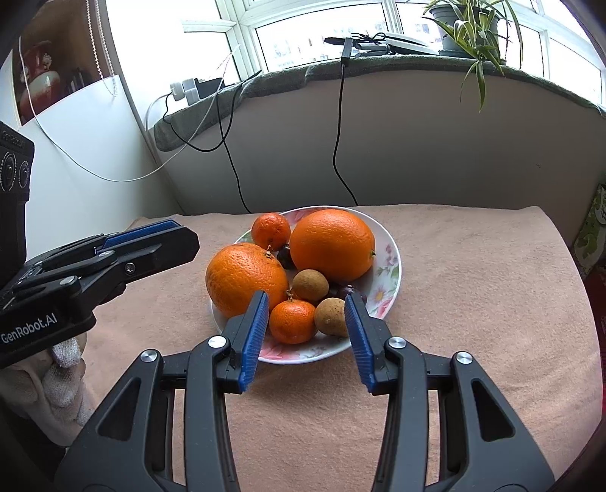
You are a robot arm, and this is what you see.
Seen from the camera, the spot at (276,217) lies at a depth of 23.4 cm.
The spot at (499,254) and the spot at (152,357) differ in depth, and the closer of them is the spot at (152,357).
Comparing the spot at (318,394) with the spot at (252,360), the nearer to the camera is the spot at (252,360).
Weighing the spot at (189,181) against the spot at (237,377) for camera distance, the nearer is the spot at (237,377).
